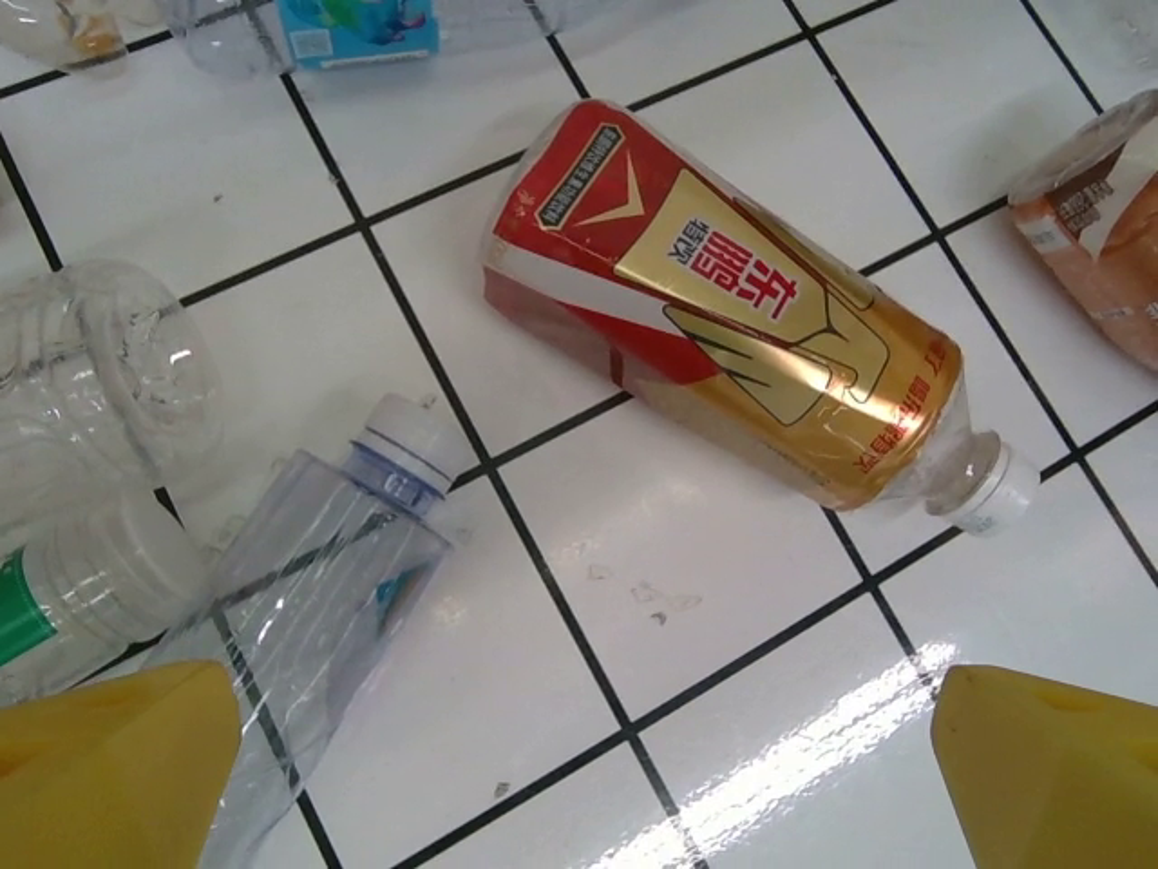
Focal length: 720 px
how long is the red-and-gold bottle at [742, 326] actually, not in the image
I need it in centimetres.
Approx. 17.9 centimetres
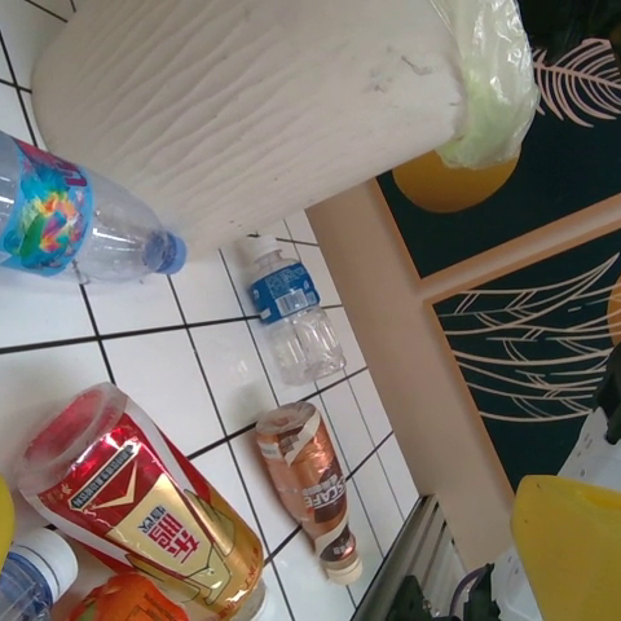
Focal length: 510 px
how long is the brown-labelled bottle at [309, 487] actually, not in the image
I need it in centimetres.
Approx. 17.1 centimetres
